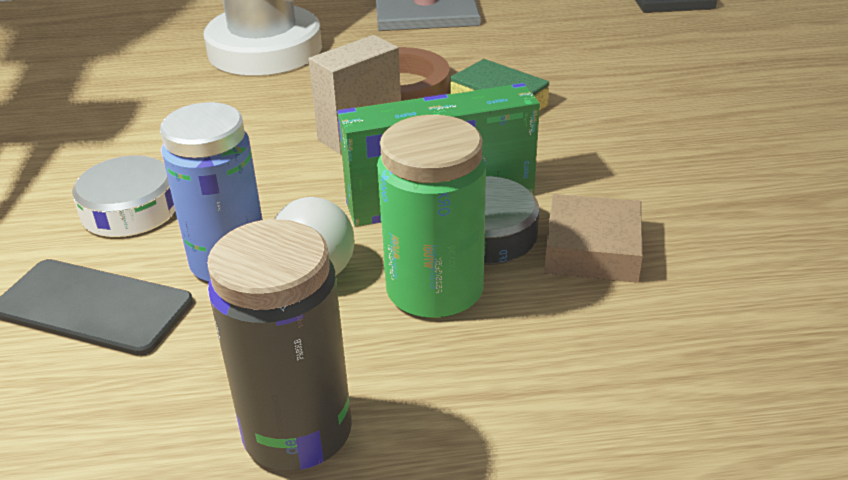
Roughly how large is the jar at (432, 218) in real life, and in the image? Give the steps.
Real size ≈ 14.8 cm
Endpoints: (432, 115), (432, 317)
Size in the image = 317 − 115 = 202 px
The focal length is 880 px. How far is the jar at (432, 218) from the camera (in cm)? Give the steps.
Distance = focal length × real size ÷ size in the image = 880 × 14.8 ÷ 202 = 64.5 cm
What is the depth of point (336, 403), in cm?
53.1
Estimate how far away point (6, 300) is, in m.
0.674
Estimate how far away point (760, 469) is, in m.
0.541
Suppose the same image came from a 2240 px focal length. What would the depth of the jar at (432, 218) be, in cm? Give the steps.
Distance = focal length × real size ÷ size in the image = 2240 × 14.8 ÷ 202 = 164.1 cm
